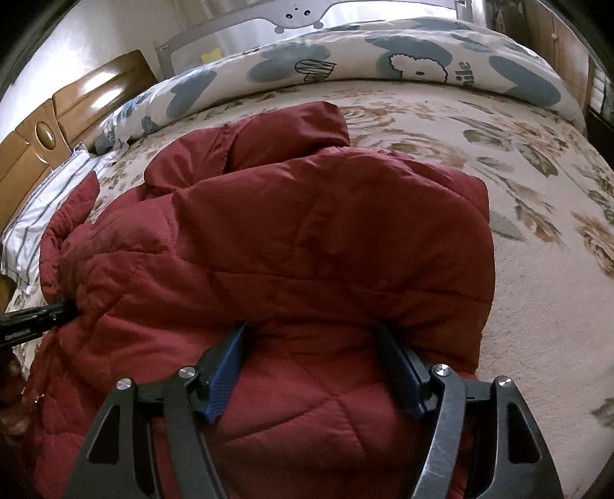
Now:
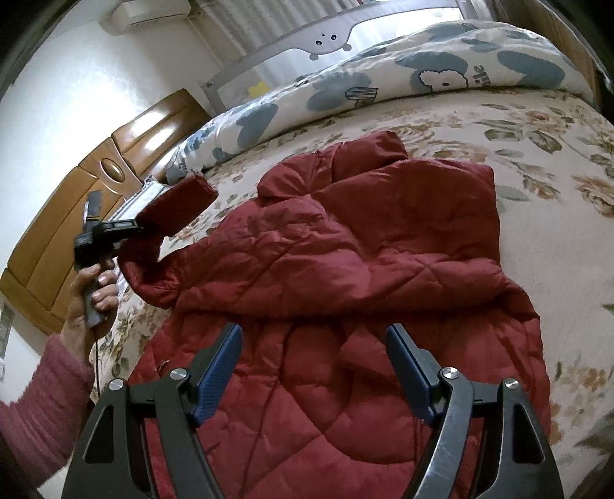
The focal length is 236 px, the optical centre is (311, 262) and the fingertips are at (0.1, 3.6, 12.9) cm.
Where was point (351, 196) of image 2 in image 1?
[213, 204]
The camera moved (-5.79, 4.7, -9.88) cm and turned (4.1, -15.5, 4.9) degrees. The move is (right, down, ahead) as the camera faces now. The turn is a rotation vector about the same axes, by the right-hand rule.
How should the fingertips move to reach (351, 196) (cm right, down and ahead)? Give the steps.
In image 1: (213, 204)
Lens distortion: too large to triangulate
Depth by eye: about 23.0 cm
Right of the camera: about 4.1 cm
Down from the camera: about -6.6 cm
Offset = (right, down, depth) - fingertips = (4.1, -6.6, 23.0) - (0.1, 3.6, 12.9) = (4.0, -10.2, 10.1) cm
Between the fingers? no
